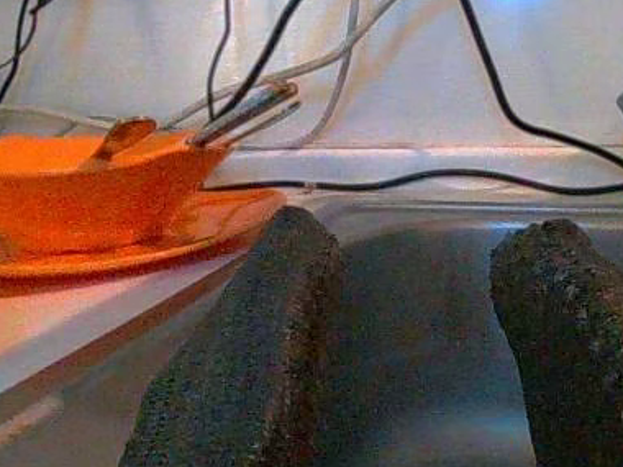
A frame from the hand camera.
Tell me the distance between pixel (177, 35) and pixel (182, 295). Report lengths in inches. ~13.8 inches
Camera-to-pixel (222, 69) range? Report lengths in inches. ~23.4 inches
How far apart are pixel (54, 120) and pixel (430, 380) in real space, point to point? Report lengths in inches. ~17.7 inches
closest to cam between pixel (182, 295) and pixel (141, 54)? pixel (182, 295)
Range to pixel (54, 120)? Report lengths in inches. ~26.4 inches
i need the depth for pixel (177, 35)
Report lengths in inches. ~23.8 inches
